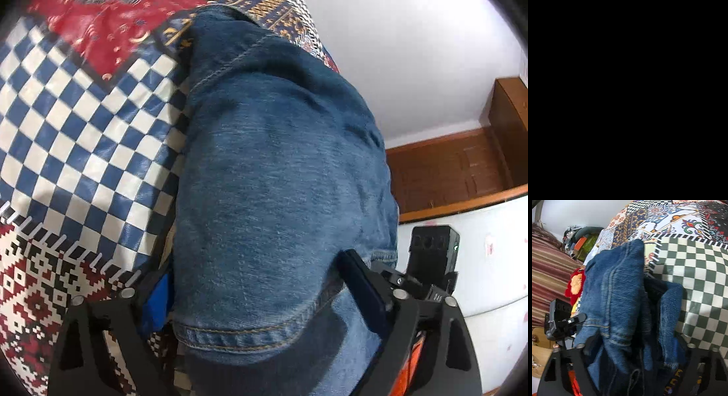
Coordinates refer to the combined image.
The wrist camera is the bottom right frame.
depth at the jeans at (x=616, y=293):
7 cm
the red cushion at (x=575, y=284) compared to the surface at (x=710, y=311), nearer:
the surface at (x=710, y=311)
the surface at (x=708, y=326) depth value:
8 cm
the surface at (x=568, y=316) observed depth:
25 cm
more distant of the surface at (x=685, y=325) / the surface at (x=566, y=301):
the surface at (x=566, y=301)
